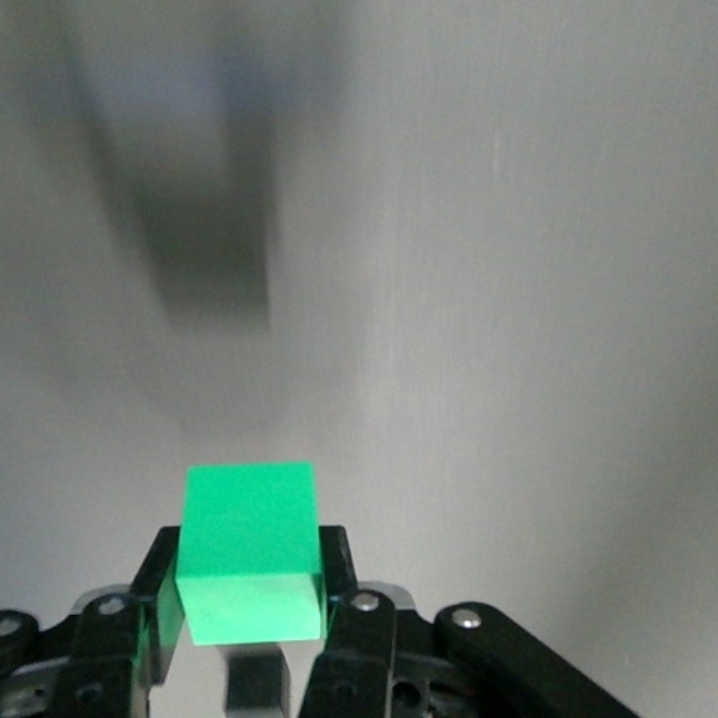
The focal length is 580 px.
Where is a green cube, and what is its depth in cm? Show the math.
Position in the image: (250, 560)
Opposite edges: (245, 466), (251, 642)
Size in pixels = sqrt((251 - 245)^2 + (642 - 466)^2) = 176 px
Physical size: about 4.6 cm
Distance = focal length * physical size / size in pixels = 580 * 4.6 / 176 = 15.2 cm
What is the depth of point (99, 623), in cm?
11.2
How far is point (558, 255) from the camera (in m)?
0.19
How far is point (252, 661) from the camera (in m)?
0.36
